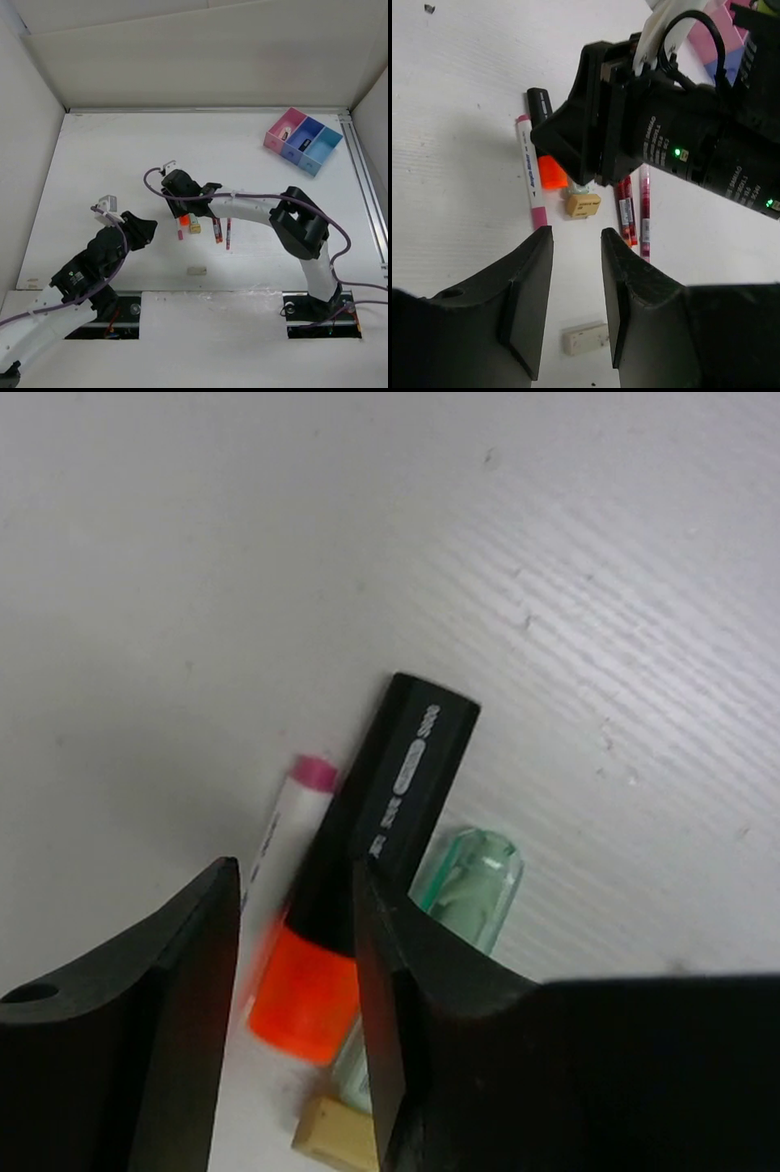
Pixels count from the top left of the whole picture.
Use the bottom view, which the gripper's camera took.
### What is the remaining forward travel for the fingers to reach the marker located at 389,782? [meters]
Still 0.023 meters.

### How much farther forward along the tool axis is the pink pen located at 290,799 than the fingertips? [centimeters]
Around 2.6 centimeters forward.

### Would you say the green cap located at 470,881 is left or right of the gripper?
Right, I think.

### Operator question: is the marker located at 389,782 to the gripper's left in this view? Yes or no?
No.

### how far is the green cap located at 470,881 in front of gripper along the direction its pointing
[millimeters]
I'd say 7 millimeters.

